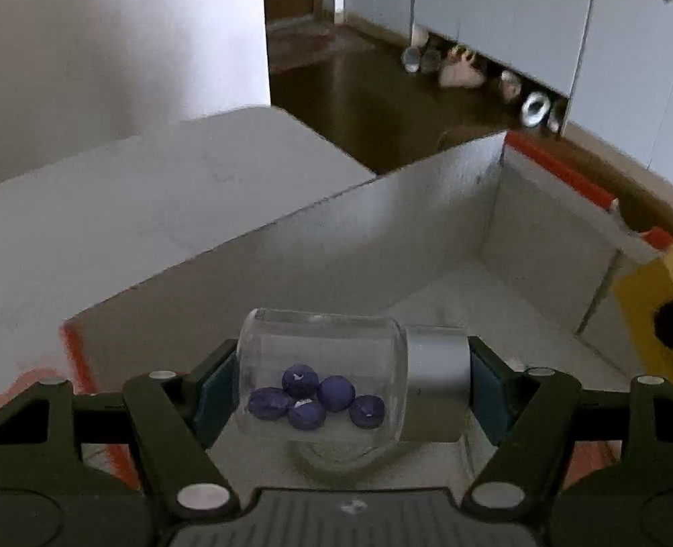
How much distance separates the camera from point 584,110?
1711 mm

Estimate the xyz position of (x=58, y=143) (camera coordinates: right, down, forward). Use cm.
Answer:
(-64.2, -28.5, 100.0)

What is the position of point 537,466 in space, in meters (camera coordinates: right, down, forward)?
(0.029, 0.029, 0.066)

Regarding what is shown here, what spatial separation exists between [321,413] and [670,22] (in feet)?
5.790

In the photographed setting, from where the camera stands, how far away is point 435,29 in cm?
215.7

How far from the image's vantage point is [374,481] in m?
0.270

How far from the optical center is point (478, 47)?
1995 millimetres

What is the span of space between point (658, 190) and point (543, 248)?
164.8 centimetres

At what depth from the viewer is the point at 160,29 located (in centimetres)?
96.9

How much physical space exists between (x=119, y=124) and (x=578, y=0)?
1.593 m

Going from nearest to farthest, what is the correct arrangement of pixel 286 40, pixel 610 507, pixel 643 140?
pixel 610 507 → pixel 643 140 → pixel 286 40

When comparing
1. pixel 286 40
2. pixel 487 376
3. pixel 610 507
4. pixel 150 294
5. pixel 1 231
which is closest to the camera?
pixel 610 507

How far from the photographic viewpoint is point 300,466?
0.282m

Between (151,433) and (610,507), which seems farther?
(151,433)

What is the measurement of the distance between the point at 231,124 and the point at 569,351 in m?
0.412

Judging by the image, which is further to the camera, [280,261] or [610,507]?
[280,261]

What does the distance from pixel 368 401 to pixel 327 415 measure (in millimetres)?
11

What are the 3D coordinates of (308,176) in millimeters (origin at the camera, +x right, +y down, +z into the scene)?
(-26, -91, 466)

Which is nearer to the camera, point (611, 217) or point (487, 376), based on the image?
point (487, 376)

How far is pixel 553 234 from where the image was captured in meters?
0.303

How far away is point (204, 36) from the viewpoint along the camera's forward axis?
1.046 meters

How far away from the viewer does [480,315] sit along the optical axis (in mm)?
342
